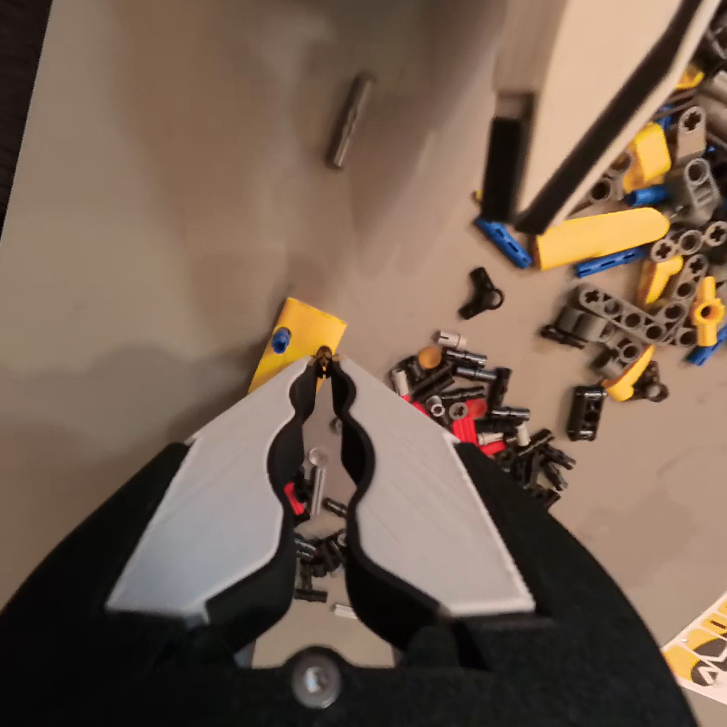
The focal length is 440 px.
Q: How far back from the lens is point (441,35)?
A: 14.2 cm.
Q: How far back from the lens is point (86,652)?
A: 5.2 cm.
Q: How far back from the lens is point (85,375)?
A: 16.4 cm.
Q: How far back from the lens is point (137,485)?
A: 8.0 cm.
